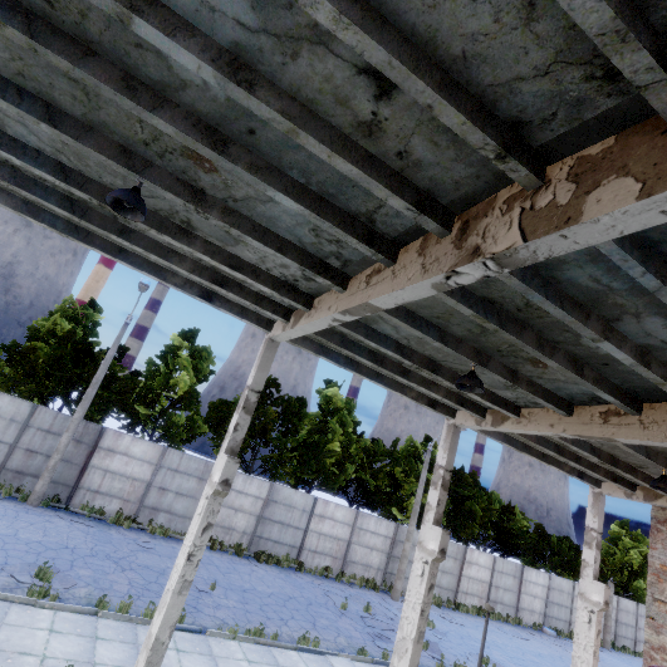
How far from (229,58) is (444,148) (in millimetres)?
2217

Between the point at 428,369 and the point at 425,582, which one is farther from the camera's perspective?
the point at 425,582

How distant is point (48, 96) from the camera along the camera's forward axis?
472 cm

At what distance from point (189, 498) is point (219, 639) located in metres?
9.70

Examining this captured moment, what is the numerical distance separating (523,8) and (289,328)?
6.34 m

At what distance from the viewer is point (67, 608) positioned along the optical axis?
9852mm

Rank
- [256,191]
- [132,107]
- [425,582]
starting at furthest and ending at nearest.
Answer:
[425,582] > [256,191] > [132,107]

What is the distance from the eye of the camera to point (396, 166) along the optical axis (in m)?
4.38

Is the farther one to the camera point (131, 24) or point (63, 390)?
point (63, 390)

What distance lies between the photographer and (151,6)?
3.32m

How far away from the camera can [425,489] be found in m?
30.4

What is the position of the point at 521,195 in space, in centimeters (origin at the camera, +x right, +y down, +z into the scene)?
(180, -133, 396)

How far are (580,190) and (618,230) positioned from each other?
45 cm

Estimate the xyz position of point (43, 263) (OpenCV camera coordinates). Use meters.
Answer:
(-56.68, -13.70, 74.89)

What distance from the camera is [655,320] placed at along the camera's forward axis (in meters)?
5.68

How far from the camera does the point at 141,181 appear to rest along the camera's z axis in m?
5.29

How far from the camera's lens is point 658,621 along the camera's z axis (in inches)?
495

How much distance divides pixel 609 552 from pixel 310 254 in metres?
51.0

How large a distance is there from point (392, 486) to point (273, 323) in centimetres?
2629

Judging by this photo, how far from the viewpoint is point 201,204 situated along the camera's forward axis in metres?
5.60

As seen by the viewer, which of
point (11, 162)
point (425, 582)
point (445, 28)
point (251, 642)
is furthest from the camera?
point (251, 642)

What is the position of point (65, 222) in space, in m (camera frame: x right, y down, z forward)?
(-5.28, -2.17, 7.57)
